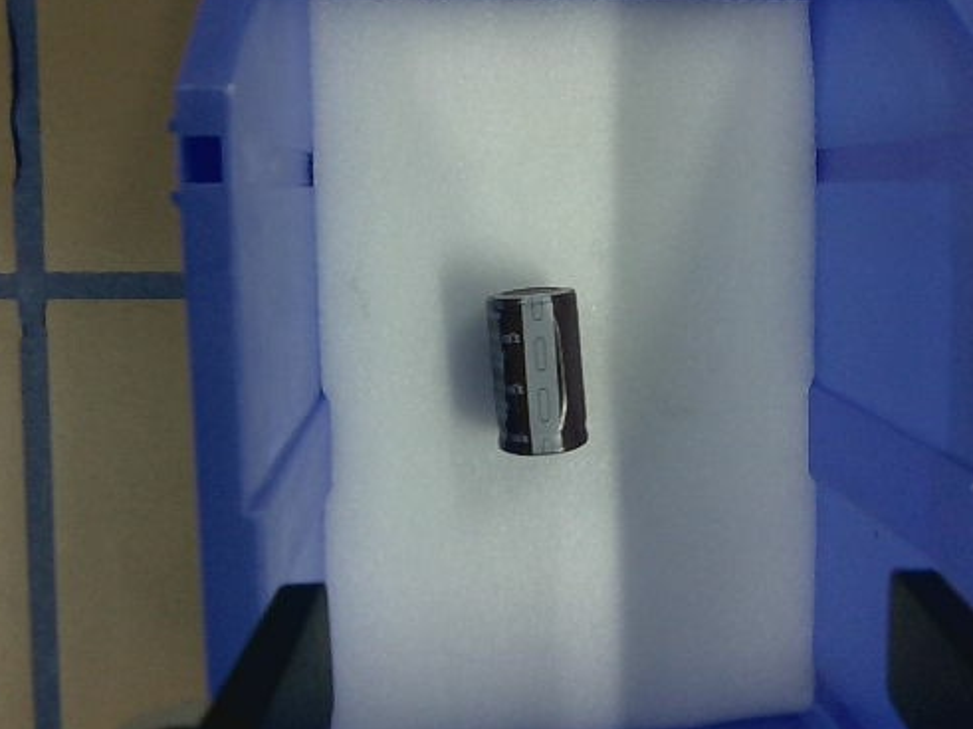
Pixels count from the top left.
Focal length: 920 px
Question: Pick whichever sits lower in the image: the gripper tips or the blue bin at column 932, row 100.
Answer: the gripper tips

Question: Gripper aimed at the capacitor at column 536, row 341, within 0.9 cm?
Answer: nope

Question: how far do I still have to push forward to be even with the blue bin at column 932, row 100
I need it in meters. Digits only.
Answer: 0.119

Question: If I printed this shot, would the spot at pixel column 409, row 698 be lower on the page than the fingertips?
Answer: yep

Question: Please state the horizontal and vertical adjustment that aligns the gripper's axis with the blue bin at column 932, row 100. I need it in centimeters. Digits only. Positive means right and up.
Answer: +10.5, +9.5

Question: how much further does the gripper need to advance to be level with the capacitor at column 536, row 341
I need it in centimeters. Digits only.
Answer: 14.6

